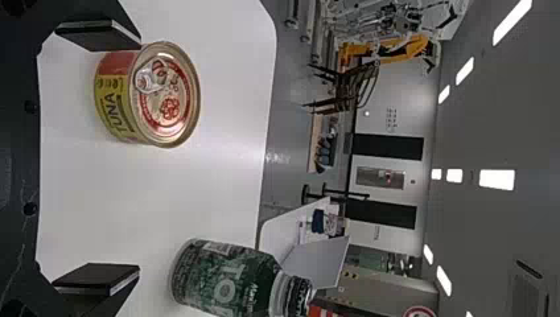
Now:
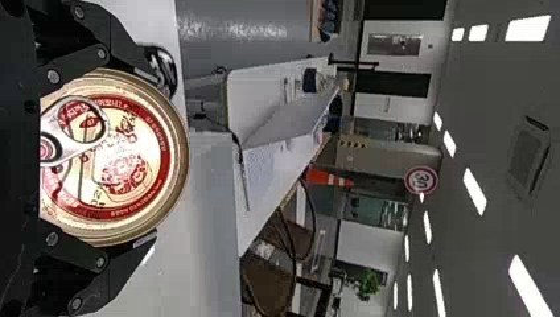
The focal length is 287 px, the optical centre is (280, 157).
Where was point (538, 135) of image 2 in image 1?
[533, 282]
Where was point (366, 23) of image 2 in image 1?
[354, 157]
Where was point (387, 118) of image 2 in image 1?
[377, 246]
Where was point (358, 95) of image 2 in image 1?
[349, 222]
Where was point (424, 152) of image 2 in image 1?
[419, 288]
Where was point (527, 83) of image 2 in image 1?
[509, 227]
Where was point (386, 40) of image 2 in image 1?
[372, 173]
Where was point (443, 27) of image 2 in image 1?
[422, 166]
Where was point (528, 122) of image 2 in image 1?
[521, 267]
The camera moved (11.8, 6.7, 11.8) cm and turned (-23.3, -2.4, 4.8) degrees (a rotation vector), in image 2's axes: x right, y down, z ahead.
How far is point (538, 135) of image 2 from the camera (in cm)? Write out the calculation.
In image 1: (533, 282)
Lens distortion: small
With the camera's turn undone = (533, 282) rotated by (23.3, 2.4, -4.8) degrees = (540, 140)
Shift in y = 140 − 135 = 5 px, too small to triangulate
Depth ≈ 307.2 cm
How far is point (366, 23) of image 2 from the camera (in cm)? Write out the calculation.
In image 1: (354, 157)
Lens distortion: small
With the camera's turn undone = (354, 157) rotated by (23.3, 2.4, -4.8) degrees = (369, 25)
Shift in x = 369 − 366 = 3 px, too small to triangulate
Depth ≈ 911.0 cm
